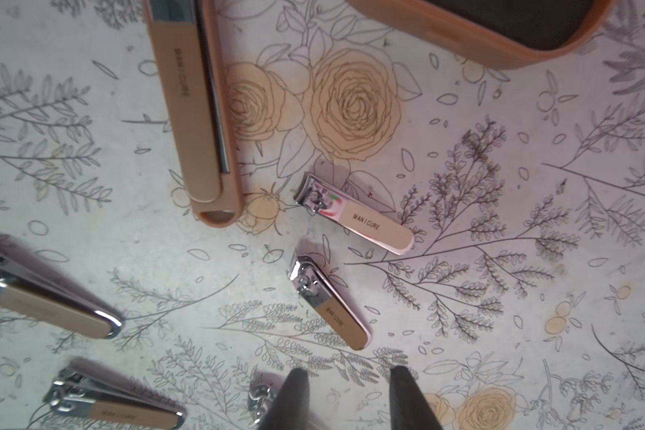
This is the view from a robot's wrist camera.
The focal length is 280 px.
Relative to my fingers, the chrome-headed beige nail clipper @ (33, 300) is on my left.
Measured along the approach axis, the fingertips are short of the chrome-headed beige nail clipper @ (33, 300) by 2 centimetres.
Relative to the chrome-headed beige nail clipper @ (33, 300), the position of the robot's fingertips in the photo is lower.
